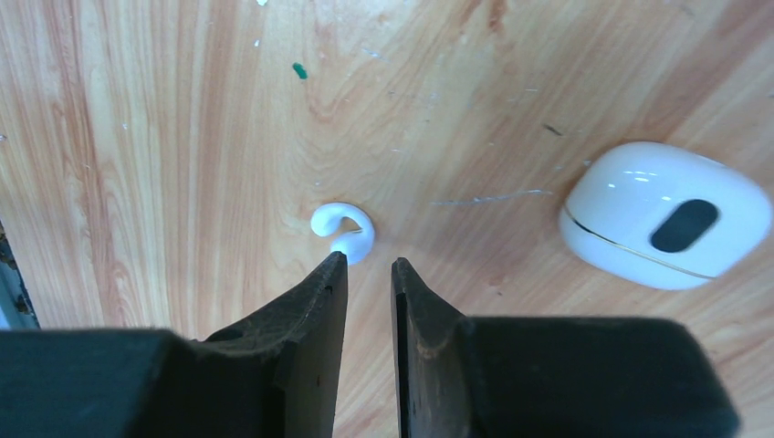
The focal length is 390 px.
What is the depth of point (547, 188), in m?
0.141
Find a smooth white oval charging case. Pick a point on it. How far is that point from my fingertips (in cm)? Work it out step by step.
Where the fingertips would meet: at (367, 264), depth ≈ 14.9 cm
Smooth white oval charging case: at (664, 216), depth ≈ 11.3 cm
Ahead = object depth − fingertip depth = 11.3 − 14.9 = -3.6 cm
Right of the fingertips ≈ 8.8 cm
Down from the fingertips ≈ -1.8 cm
Distance = √(ahead² + right² + down²) = √((-3.6)² + 8.8² + (-1.8)²) = 9.7 cm
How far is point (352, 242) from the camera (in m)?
0.171
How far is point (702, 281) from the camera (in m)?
0.124
